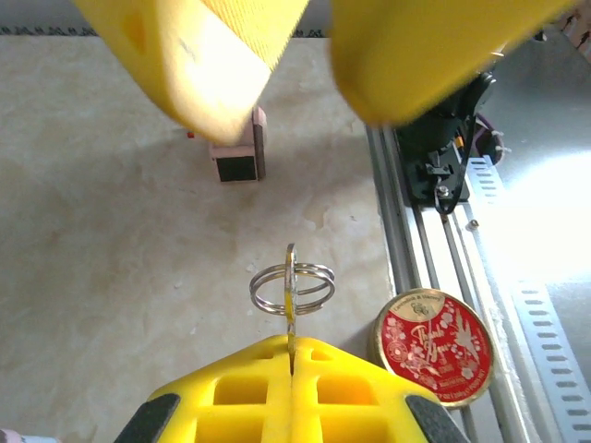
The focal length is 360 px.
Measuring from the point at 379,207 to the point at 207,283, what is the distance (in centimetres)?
21.2

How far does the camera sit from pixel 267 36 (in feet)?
0.237

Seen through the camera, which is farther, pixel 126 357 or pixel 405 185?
pixel 405 185

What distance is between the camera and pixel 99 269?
1.211 feet

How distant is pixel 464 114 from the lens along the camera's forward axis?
38.1 cm

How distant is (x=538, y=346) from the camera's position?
0.338 m

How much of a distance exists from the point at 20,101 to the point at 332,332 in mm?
528

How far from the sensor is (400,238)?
0.401 m

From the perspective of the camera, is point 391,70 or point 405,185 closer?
point 391,70

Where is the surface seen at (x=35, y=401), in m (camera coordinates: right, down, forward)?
(-0.216, 0.152, 0.302)

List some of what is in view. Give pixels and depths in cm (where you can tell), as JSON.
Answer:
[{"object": "wire ring", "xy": [292, 286]}, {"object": "metal rail", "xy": [430, 247], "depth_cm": 39.2}]

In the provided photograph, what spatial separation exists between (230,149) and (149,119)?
0.174 meters

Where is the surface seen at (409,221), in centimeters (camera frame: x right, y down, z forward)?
(13.3, 0.0, 40.9)

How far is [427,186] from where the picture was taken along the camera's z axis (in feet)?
1.397

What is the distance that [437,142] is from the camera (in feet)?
1.412

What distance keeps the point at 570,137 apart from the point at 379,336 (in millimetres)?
421

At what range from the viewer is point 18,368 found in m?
0.316

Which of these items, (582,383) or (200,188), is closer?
(582,383)
